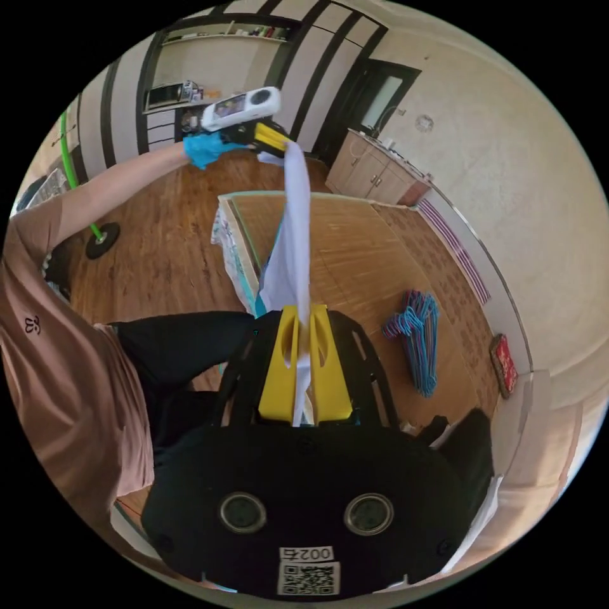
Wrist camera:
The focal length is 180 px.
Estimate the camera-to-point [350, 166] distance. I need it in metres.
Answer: I'd say 1.86 m.
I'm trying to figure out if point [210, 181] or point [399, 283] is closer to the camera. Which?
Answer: Point [399, 283], it seems.
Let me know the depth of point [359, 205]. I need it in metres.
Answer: Approximately 1.18 m.
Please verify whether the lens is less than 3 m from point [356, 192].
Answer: yes
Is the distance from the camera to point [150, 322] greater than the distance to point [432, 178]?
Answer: no
